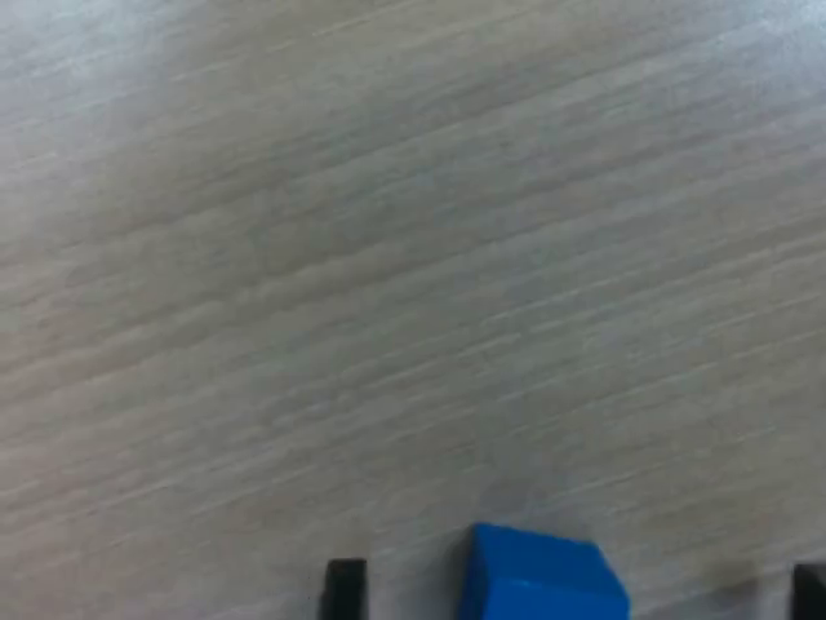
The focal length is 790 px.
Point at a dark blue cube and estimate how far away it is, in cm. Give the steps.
Pixel: (525, 575)
Opposite edges: (467, 572), (611, 572)
Apparent size = 611 - 467 = 144 px
Real size ≈ 2.7 cm
Depth = focal length · real size / apparent size = 790 · 2.7 / 144 = 14.8 cm
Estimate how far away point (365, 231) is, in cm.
15.3
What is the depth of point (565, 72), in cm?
15.0
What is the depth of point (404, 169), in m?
0.151
